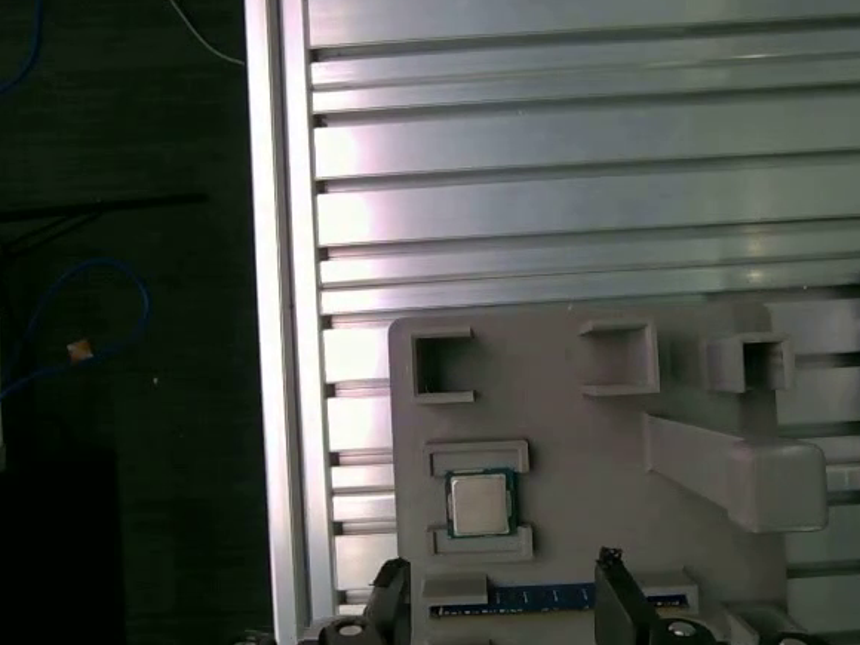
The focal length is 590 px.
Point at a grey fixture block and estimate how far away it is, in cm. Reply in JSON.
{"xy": [768, 482], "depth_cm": 19.2}
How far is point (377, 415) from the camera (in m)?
0.34
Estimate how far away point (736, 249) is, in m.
0.34
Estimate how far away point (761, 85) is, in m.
0.34
